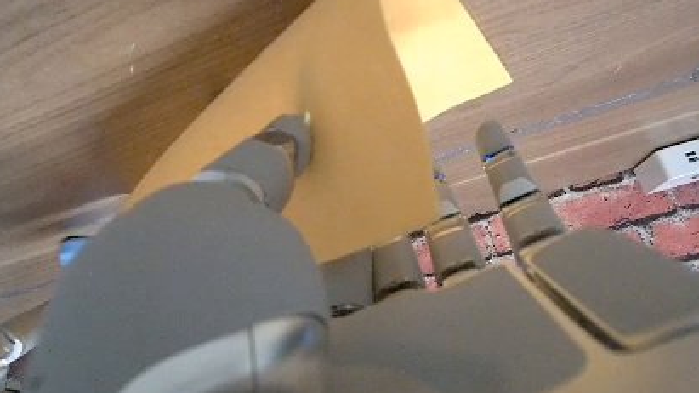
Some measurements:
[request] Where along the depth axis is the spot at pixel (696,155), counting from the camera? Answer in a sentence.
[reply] As far as I can tell, the spot at pixel (696,155) is 0.537 meters from the camera.
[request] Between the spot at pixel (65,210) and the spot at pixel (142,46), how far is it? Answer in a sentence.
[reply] The Euclidean distance from the spot at pixel (142,46) to the spot at pixel (65,210) measures 0.219 meters.
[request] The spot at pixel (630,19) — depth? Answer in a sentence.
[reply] Measured from the camera, the spot at pixel (630,19) is 0.278 meters away.
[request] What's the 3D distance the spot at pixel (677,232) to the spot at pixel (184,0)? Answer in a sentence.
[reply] The distance separating the spot at pixel (677,232) and the spot at pixel (184,0) is roughly 0.738 meters.
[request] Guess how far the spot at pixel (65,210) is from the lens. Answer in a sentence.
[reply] From where the picture was taken, the spot at pixel (65,210) is about 0.352 meters away.
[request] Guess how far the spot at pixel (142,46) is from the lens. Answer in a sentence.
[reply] The camera is separated from the spot at pixel (142,46) by 0.214 meters.
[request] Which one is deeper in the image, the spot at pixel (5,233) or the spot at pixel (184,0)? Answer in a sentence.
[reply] Of the pair the spot at pixel (184,0) and the spot at pixel (5,233), the one farther out is the spot at pixel (5,233).
